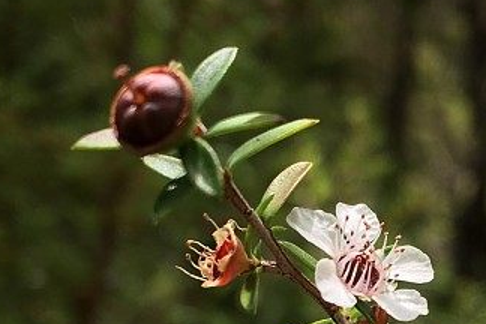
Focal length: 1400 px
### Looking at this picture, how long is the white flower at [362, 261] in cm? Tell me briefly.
At full length, the white flower at [362, 261] measures close to 1.4 centimeters.

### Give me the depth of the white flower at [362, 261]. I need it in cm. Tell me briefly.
Measured from the camera, the white flower at [362, 261] is 11.5 centimeters away.

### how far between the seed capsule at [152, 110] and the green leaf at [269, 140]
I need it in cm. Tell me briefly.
distance from the seed capsule at [152, 110] to the green leaf at [269, 140] is roughly 1.6 centimeters

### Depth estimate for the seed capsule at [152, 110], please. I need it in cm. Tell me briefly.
The distance between the lens and the seed capsule at [152, 110] is 10.1 centimeters.

